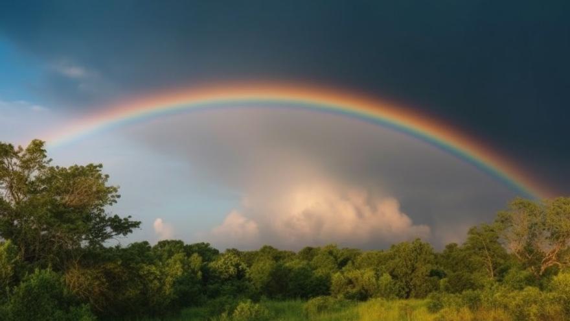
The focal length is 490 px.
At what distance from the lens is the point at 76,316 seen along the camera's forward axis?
1452 centimetres

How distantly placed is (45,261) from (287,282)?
84.8 feet

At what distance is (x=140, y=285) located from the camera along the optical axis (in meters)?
22.9

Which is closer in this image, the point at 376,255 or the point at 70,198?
the point at 70,198

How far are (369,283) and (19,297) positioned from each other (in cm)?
2960

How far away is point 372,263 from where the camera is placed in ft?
164

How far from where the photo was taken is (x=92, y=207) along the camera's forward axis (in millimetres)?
20609

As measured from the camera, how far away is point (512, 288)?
29266 mm

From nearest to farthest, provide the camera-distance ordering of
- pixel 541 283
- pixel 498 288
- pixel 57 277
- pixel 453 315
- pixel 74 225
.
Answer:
pixel 57 277, pixel 74 225, pixel 453 315, pixel 498 288, pixel 541 283

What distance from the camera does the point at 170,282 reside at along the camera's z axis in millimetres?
25938

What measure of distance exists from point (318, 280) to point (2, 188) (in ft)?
94.9

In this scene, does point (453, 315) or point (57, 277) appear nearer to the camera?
point (57, 277)

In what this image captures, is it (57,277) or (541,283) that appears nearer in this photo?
(57,277)

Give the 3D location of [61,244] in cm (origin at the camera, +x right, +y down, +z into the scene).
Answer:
(-870, 328, 1919)

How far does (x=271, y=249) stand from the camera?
70.7 metres

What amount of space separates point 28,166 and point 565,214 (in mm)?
38287

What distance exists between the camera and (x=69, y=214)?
761 inches

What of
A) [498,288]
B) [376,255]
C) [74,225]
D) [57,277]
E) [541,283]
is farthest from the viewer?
[376,255]

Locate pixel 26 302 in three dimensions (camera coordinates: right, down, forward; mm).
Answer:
(-6914, 3800, 13188)

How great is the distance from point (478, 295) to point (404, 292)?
1615 cm

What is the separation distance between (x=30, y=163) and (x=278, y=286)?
2588 cm

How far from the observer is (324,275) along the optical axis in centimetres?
4428

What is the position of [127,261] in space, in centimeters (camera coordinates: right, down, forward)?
(-706, 452, 2203)
